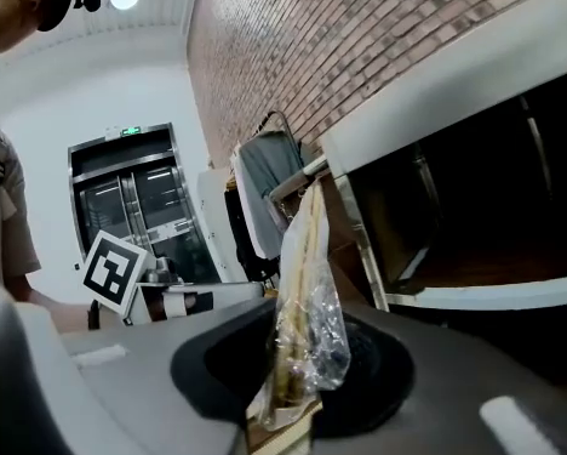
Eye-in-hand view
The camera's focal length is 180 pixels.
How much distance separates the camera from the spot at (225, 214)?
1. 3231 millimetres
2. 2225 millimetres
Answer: 2. 2225 millimetres
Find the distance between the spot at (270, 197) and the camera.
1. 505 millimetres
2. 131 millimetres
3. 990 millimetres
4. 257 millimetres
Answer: 1. 505 millimetres
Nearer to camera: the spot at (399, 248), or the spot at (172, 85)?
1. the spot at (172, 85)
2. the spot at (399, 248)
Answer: 2. the spot at (399, 248)
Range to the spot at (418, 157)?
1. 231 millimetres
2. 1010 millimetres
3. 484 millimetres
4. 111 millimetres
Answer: 3. 484 millimetres
